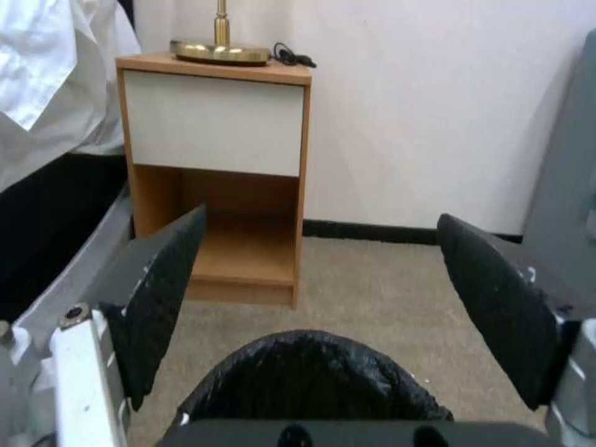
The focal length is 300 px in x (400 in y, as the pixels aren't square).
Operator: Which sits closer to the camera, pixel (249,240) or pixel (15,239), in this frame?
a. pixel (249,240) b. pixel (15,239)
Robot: b.
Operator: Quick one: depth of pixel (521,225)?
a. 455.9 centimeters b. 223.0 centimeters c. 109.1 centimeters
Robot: c.
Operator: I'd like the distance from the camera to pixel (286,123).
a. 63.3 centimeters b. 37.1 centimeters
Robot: a.
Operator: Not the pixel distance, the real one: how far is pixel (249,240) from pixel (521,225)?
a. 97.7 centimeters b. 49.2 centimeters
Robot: a.
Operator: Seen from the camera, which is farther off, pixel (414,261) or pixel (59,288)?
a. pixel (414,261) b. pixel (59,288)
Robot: a.
